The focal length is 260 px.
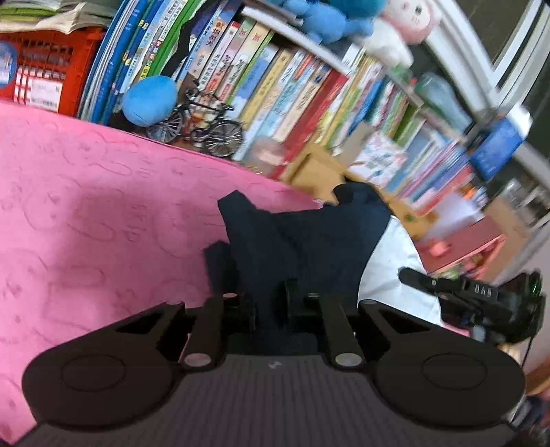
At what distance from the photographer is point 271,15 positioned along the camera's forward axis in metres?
0.279

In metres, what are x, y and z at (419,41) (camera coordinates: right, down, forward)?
(0.311, -0.386, 0.379)

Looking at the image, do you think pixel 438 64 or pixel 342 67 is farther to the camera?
pixel 438 64

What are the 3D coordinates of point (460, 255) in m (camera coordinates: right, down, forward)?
(0.459, 0.083, 0.504)

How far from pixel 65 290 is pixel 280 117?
0.385m

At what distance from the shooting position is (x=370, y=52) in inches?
14.72

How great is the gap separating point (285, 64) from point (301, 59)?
2.7cm

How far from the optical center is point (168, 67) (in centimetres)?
28.1

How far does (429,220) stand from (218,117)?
628 millimetres

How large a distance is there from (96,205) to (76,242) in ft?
0.160

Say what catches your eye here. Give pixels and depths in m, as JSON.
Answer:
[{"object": "pink cover", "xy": [86, 224], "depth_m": 0.179}]

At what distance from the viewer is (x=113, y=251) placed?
7.13 inches

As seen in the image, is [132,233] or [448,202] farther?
[448,202]

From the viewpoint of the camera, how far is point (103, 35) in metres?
0.199

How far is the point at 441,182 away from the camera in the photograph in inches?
23.55

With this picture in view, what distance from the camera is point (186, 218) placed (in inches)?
10.23

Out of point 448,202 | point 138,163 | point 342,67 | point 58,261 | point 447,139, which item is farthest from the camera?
point 448,202

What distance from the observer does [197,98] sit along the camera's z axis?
33.7 centimetres
